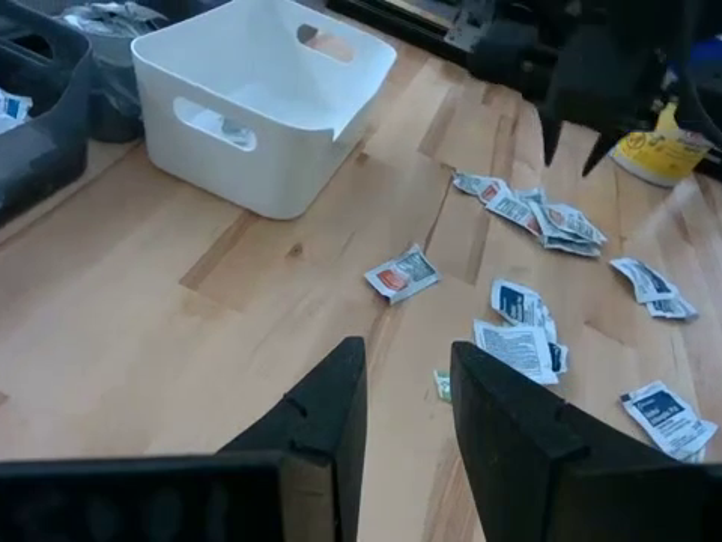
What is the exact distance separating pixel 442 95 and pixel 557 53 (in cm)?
27.5

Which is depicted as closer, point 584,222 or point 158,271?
point 158,271

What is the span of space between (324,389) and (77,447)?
206mm

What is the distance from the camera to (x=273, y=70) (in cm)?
48.7

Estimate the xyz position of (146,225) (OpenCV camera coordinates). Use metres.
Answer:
(-0.145, -0.031, 0.332)

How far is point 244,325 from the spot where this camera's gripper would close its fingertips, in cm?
20.7

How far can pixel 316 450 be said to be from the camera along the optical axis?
6.0 centimetres

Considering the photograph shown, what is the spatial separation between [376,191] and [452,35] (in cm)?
41.9

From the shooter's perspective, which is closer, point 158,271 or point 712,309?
point 158,271

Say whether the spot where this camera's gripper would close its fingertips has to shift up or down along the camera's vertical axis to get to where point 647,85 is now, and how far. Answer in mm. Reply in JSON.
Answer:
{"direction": "up", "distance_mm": 130}

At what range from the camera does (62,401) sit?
24.0cm

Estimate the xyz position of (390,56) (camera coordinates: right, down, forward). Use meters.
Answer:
(0.027, -0.198, 0.451)

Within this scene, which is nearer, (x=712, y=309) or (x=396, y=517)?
(x=396, y=517)

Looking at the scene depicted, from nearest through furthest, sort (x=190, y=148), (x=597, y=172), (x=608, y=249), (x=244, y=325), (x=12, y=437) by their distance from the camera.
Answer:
(x=12, y=437) < (x=244, y=325) < (x=190, y=148) < (x=608, y=249) < (x=597, y=172)

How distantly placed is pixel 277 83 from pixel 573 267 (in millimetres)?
336

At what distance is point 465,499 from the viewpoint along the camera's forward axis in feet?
0.856

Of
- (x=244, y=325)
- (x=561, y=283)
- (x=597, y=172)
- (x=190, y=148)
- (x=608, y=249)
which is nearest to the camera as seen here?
(x=244, y=325)

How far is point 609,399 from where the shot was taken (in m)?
0.335

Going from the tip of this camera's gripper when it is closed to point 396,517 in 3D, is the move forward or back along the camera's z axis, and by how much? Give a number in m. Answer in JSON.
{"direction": "forward", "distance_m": 0.135}

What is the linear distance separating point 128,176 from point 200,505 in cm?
36.8

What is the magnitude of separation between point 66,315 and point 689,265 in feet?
1.792

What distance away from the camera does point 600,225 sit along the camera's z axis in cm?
49.7

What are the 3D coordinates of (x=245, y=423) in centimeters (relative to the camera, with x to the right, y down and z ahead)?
(-6.1, 8.1, 25.7)

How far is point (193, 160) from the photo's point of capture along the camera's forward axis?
0.354 metres

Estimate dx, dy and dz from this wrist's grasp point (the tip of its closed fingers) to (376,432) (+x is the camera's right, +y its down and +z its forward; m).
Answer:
(-0.003, 0.071, 0.164)

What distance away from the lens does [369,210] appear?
1.334 feet

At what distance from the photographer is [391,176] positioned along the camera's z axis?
1.473 feet
